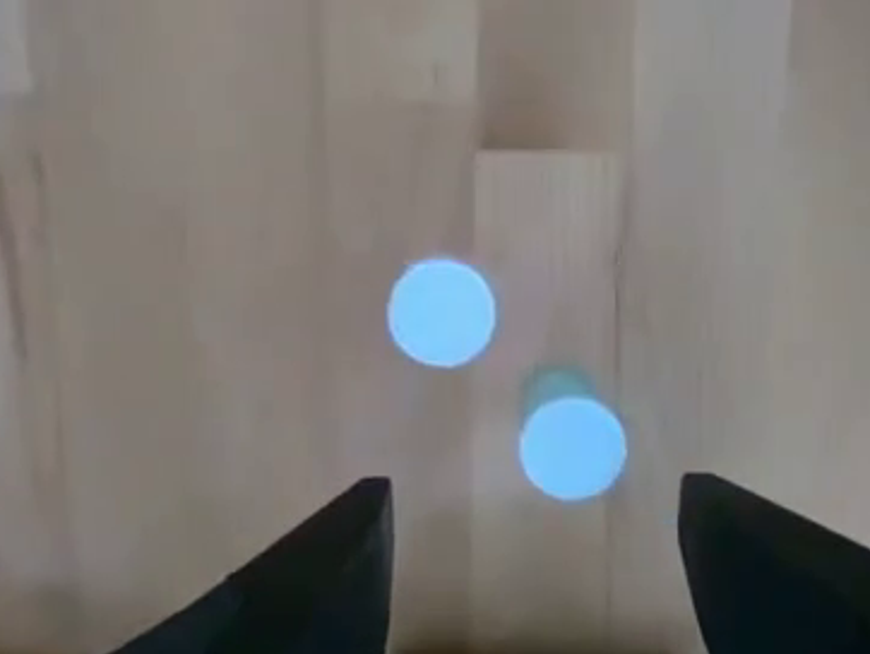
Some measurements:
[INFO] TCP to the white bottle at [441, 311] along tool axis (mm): 86
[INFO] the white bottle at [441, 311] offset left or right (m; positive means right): -0.016
